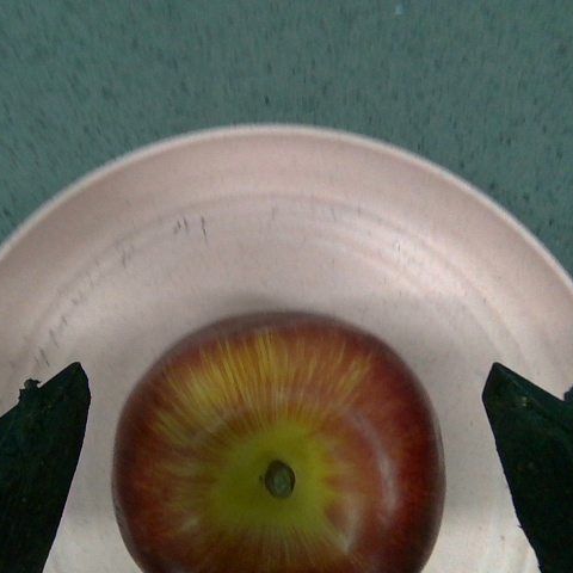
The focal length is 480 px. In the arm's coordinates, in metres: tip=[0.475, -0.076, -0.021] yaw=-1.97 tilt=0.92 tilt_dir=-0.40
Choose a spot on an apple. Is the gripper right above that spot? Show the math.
Apple: pixel (277, 448)
Going straight down, the gripper lands at: (286, 379)
Error right in the image ≈ -0.003 m
Error up in the image ≈ -0.014 m
Image right, in the arm's axes = (cos(yaw), sin(yaw)) = (cos(-1.97), sin(-1.97)) = (-0.389, -0.921)
Image up, in the arm's axes = (-sin(yaw), cos(yaw)) = (0.921, -0.389)
Move = error right × image right + error up × image up = -0.003 × (-0.389, -0.921) + (-0.014) × (0.921, -0.389) = (-0.012, 0.008) m
Goal = tip + move = (0.475, -0.076) + (-0.012, 0.008) = (0.463, -0.068) m
Distance to move = √((-0.012)² + 0.008²) = 0.014 m
Lined up (within 0.02 m)? 0.014 < 0.02, so yes
